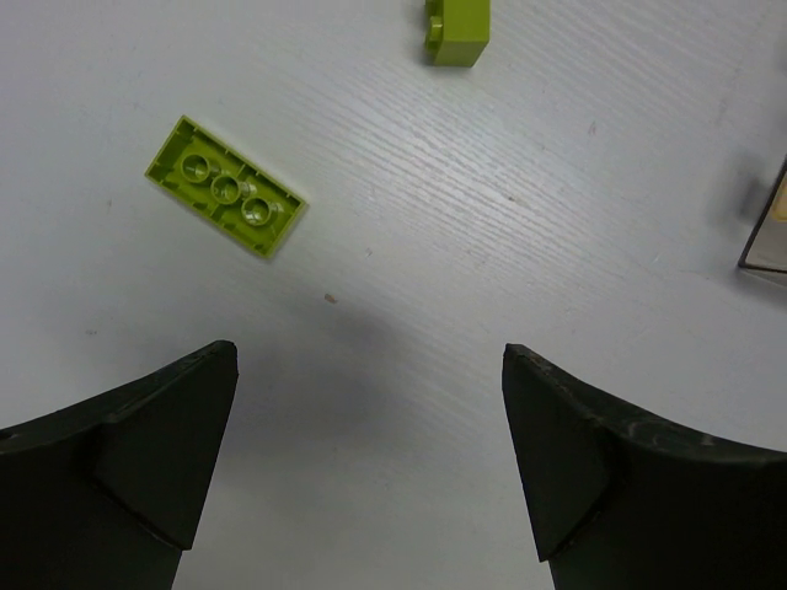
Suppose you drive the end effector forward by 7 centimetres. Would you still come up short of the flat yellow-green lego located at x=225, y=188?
yes
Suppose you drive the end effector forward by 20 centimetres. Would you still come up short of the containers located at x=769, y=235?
no
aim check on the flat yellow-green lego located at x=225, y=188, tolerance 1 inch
no
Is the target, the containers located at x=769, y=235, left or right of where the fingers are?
Should be right.
